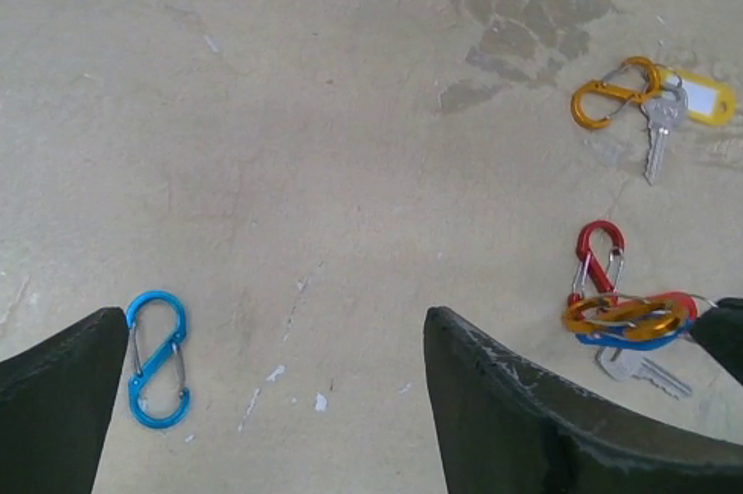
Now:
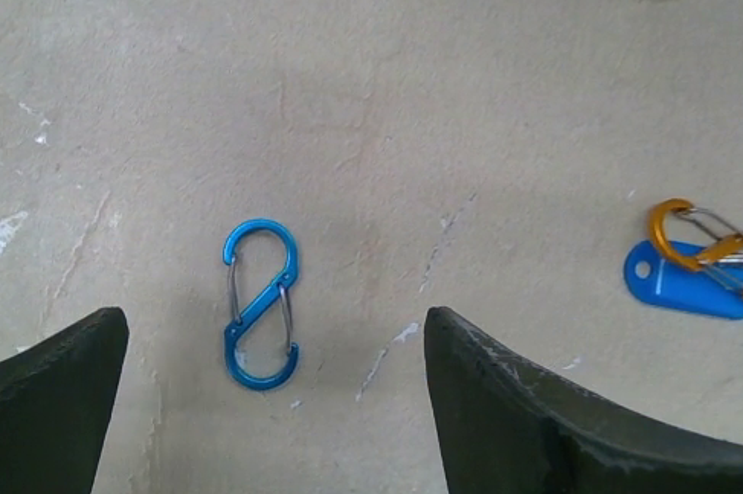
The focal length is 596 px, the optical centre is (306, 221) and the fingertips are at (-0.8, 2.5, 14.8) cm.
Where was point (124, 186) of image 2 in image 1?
[41, 271]
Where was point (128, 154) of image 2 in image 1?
[44, 245]
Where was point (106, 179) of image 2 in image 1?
[25, 266]
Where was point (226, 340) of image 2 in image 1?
[130, 390]
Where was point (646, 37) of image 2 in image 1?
[441, 139]
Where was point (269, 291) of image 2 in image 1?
[164, 348]
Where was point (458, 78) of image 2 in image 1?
[305, 174]
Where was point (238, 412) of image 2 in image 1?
[143, 448]
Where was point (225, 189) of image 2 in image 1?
[125, 269]
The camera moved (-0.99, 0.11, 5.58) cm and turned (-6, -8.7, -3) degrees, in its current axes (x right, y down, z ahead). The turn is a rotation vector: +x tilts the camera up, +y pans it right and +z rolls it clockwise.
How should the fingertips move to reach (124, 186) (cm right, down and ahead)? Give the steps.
Match in image 1: (41, 271)
Lens distortion: small, but the point shifts too little to triangulate reliably
Depth ≈ 18.3 cm
Right of the camera = (x − centre x) × depth / focal length = (124 − 306) × 18.3 / 596 = -5.6 cm
Down from the camera = (y − centre y) × depth / focal length = (186 − 221) × 18.3 / 596 = -1.1 cm
Offset = (right, down, depth) − fingertips = (-5.6, -1.1, 18.3) − (-0.8, 2.5, 14.8) = (-4.8, -3.6, 3.5) cm
Would the fingertips close on that exact spot? no
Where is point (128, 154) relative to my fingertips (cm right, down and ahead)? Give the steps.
Match in image 1: (44, 245)
Lens distortion: small, but the point shifts too little to triangulate reliably
Depth ≈ 18.4 cm
Right of the camera = (x − centre x) × depth / focal length = (128 − 306) × 18.4 / 596 = -5.5 cm
Down from the camera = (y − centre y) × depth / focal length = (154 − 221) × 18.4 / 596 = -2.1 cm
Offset = (right, down, depth) − fingertips = (-5.5, -2.1, 18.4) − (-0.8, 2.5, 14.8) = (-4.7, -4.6, 3.6) cm
Would the fingertips close on that exact spot? no
